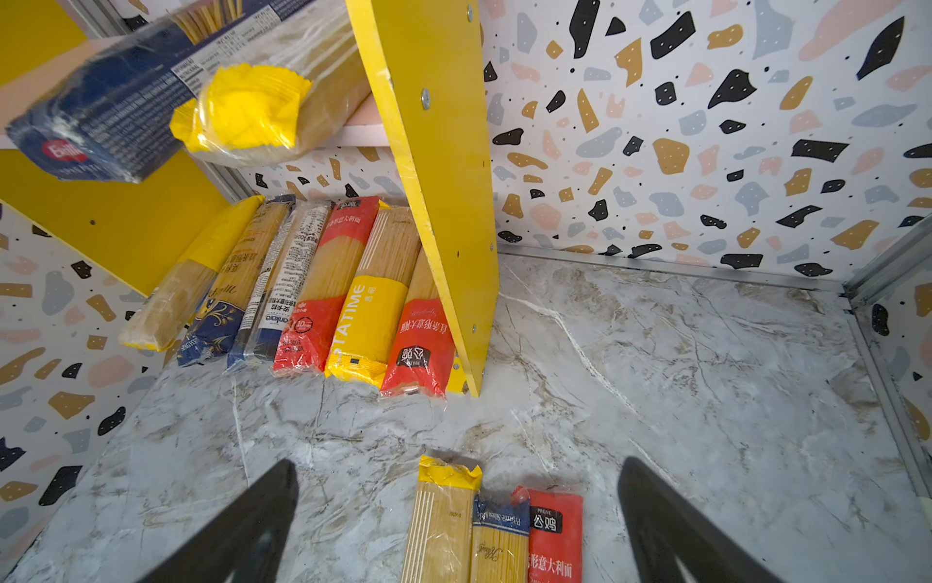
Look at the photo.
(1) What does the red-wrapped spaghetti pack seen at (306,341) measure lengthwise?
A. 80 millimeters
B. 268 millimeters
C. 147 millimeters
Solution: B
(2) open gripper how much for the red-wrapped spaghetti pack seen at (306,341)?
A. 127 millimeters
B. 59 millimeters
Solution: B
(3) what depth is the red pack seen at (555,545) at
A. 202 millimeters
B. 365 millimeters
Solution: B
